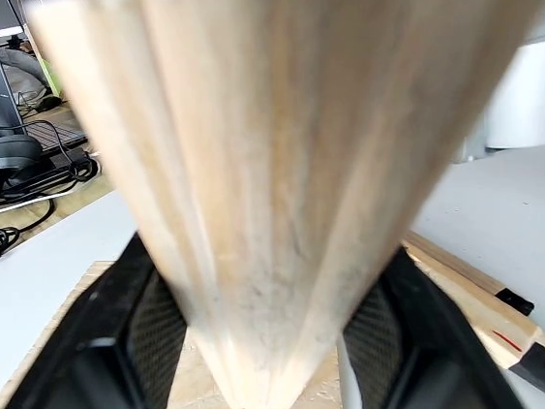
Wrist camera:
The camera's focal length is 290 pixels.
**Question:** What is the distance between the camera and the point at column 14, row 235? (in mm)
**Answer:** Estimated at 412mm.

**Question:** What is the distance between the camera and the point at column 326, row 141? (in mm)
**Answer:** Estimated at 44mm.

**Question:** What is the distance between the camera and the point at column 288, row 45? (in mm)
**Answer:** Estimated at 36mm.

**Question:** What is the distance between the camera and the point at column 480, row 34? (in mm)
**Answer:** Estimated at 38mm.

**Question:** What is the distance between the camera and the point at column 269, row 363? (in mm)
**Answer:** Estimated at 82mm.

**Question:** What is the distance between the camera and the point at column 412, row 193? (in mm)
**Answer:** Estimated at 51mm.

